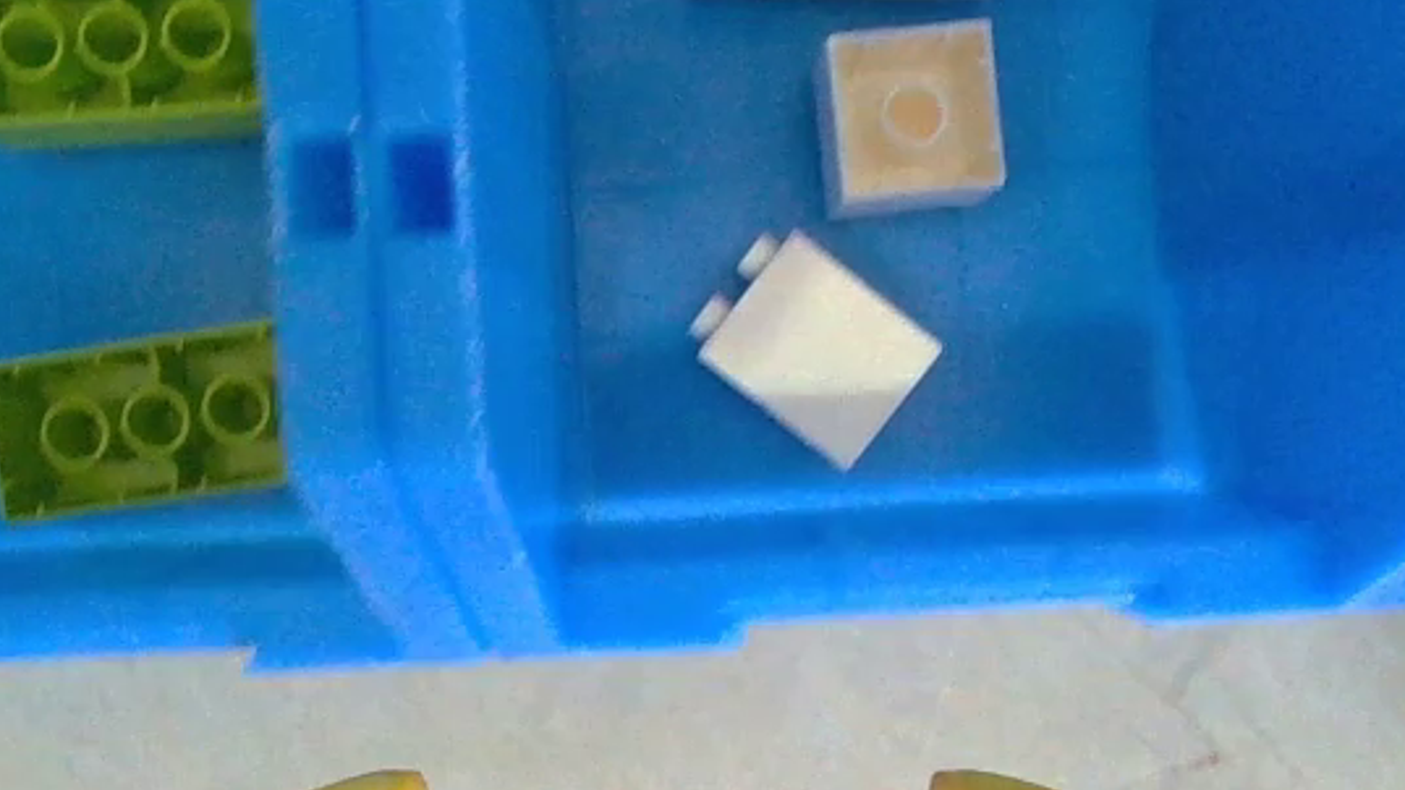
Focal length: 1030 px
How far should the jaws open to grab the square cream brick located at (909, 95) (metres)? 0.035 metres
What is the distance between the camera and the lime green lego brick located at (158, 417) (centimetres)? 20.2 centimetres
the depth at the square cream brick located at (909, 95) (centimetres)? 19.9 centimetres
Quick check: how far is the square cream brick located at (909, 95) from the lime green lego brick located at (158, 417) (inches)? 6.3 inches
